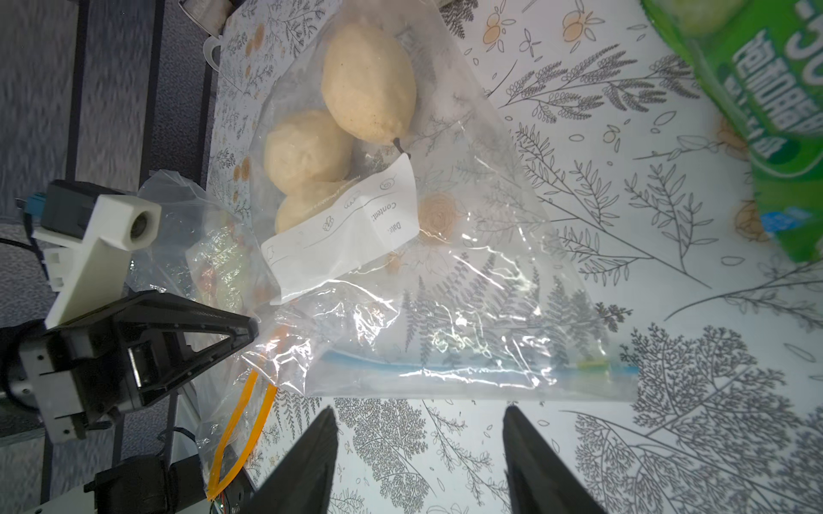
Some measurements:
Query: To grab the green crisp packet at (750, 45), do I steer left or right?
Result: right
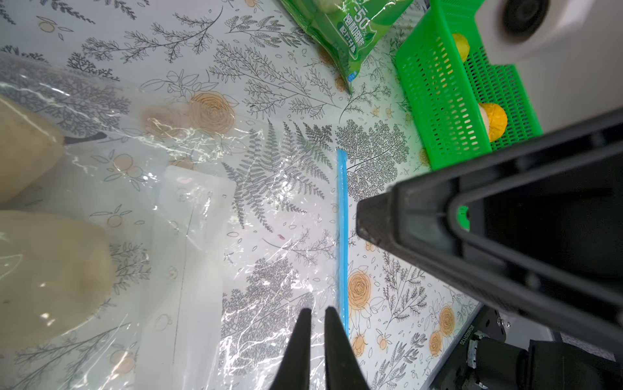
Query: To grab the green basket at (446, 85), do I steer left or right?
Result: right
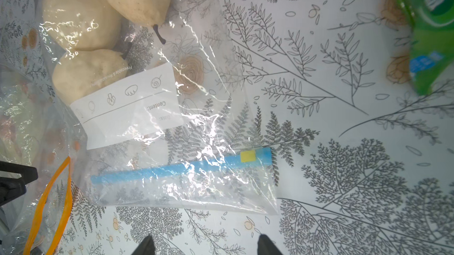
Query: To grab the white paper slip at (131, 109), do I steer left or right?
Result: left
